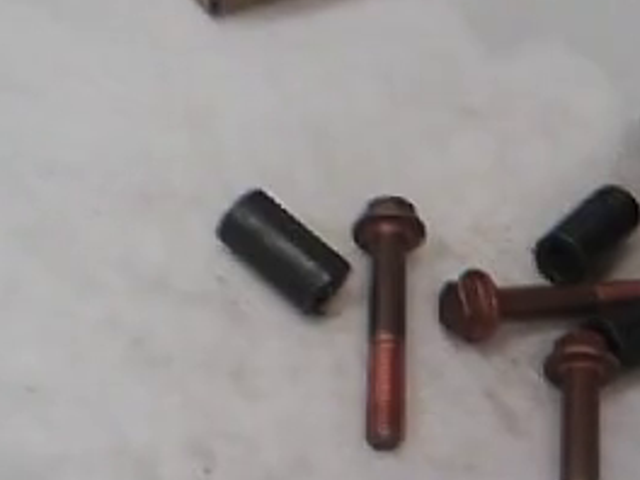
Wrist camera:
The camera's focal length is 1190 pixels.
need distance point (107, 115) to point (500, 408)
In centimeters, please. A rough figure will do. Just the number. -> 14
Distance from point (374, 464) to point (23, 396), in centimeters? A rough figure will do. Just the number. -> 8
Could you estimate how far point (134, 69) is from the camera, in centimeters? A rough figure will do. Just the number. -> 36
What's the camera depth reading for point (23, 396), in centimeters? A rough figure will do. Just the number. -> 28
what is distance between point (168, 304) and point (141, 112)
In centimeters, please. A rough figure will do. Just the number. -> 7
Is it more than 81 centimetres from the camera to point (107, 115)? -> no
Point (141, 112) — depth, in centimeters? A rough figure will do. Just the number. -> 35
